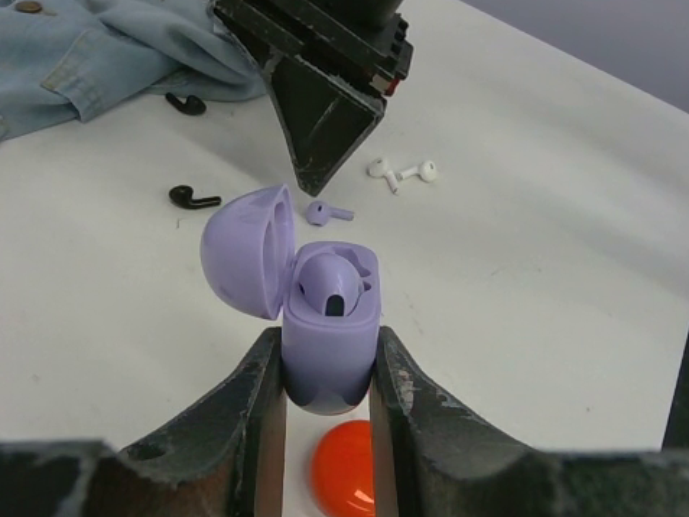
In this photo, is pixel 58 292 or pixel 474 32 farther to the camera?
pixel 474 32

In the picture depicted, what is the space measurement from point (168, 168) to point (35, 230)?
0.093 metres

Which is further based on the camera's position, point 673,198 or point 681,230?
point 673,198

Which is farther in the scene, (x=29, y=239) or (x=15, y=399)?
(x=29, y=239)

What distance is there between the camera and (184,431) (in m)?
0.082

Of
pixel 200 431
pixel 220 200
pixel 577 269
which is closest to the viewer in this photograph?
pixel 200 431

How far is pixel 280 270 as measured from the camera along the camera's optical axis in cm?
11.9

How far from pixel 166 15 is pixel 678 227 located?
0.436m

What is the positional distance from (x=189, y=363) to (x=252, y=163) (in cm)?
16.5

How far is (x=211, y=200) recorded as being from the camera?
1.175 feet

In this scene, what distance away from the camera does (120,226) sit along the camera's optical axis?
334 millimetres

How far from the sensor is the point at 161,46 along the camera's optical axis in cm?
40.3

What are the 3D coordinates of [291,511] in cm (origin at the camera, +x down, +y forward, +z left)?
(11.2, 24.6, 2.4)

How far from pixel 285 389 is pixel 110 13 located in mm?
397

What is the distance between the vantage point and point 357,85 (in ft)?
0.953

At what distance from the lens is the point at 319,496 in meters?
0.244

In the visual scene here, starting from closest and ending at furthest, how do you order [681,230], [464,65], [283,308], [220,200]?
[283,308], [220,200], [681,230], [464,65]

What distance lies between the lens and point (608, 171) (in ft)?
1.636

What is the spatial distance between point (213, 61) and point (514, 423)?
12.51 inches

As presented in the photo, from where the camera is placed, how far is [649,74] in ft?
2.221

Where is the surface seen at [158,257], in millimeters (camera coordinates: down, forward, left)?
(0, 324, 108)

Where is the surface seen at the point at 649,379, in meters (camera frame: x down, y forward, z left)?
(0.075, 0.349, -0.190)

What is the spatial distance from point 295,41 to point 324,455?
0.640 ft
